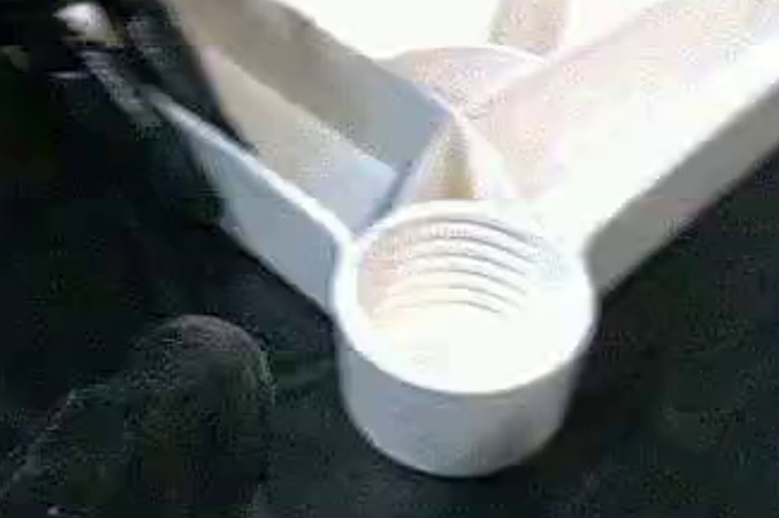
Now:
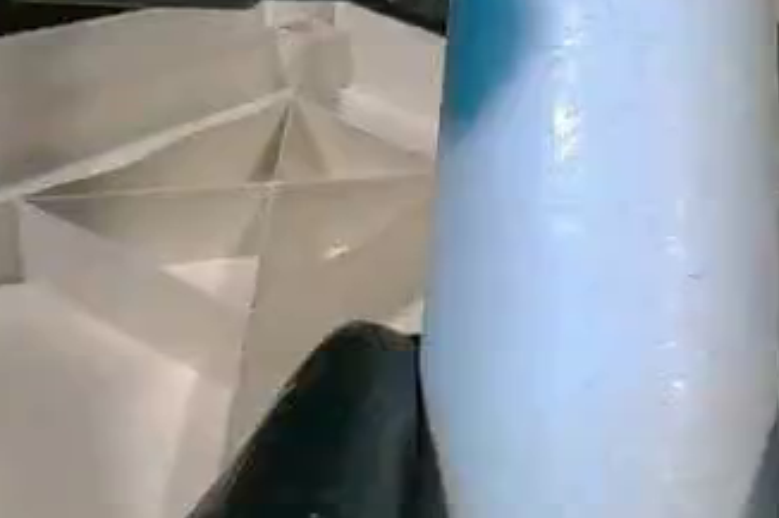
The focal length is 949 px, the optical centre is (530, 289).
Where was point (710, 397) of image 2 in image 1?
out of view
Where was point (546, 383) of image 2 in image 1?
out of view
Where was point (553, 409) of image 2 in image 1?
out of view
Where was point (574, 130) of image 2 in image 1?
out of view
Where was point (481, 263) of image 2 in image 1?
out of view
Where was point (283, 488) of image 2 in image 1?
on the gripper
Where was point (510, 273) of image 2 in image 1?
out of view
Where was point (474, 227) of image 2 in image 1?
out of view
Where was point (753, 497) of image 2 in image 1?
out of view
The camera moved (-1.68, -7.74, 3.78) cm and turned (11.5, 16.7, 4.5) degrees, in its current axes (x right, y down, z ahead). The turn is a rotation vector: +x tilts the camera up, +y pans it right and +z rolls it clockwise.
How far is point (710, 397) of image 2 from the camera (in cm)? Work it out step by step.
Same point in image 1: out of view, so can't triangulate
Depth by eye: about 8.9 cm
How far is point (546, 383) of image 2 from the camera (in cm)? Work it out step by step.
Same point in image 1: out of view, so can't triangulate
Depth by eye: about 8.8 cm
